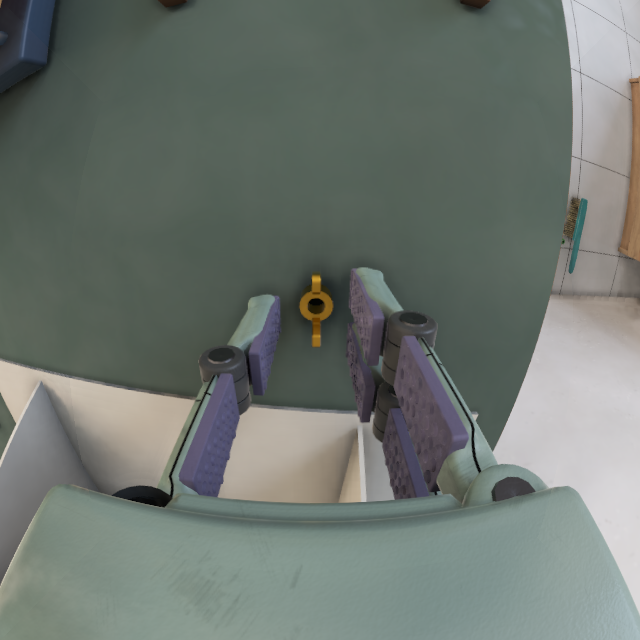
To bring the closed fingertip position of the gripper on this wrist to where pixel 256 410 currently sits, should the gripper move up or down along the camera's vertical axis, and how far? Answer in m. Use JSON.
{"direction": "down", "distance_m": 0.051}

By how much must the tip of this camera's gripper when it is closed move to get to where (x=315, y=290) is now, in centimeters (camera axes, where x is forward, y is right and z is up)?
(1.0, 0.0, 1.8)

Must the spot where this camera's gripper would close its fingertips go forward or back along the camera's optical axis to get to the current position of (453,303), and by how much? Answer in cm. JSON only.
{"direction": "forward", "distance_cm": 3.5}

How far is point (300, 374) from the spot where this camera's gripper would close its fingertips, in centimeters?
6.1

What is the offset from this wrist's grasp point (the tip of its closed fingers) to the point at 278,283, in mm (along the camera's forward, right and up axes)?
(29, -18, 24)

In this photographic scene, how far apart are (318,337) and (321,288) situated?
0.024 meters

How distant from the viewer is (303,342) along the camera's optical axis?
17.5 centimetres

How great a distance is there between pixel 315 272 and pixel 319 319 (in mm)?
24

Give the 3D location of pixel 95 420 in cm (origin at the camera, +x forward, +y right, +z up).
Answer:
(20.3, -17.8, -8.0)

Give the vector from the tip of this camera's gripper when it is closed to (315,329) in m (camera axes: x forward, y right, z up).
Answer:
(0.022, 0.000, 0.001)

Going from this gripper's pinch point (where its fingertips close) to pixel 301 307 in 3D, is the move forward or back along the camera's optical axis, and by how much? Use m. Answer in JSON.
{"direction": "forward", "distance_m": 0.024}

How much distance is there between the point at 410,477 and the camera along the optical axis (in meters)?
0.072

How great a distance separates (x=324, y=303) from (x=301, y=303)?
1.3 centimetres

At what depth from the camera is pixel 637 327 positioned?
2.518 feet

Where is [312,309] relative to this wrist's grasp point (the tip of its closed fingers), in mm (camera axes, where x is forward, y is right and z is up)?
(30, -1, 11)

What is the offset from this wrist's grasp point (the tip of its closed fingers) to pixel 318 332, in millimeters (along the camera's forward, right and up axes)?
(21, 2, -1)

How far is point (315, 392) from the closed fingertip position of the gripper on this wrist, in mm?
71

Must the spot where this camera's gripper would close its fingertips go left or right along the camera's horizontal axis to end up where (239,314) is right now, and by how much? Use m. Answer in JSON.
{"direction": "left", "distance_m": 0.040}

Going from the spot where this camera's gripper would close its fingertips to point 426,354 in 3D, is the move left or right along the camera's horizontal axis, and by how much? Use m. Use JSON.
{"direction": "right", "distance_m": 0.029}

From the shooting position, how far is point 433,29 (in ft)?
0.332
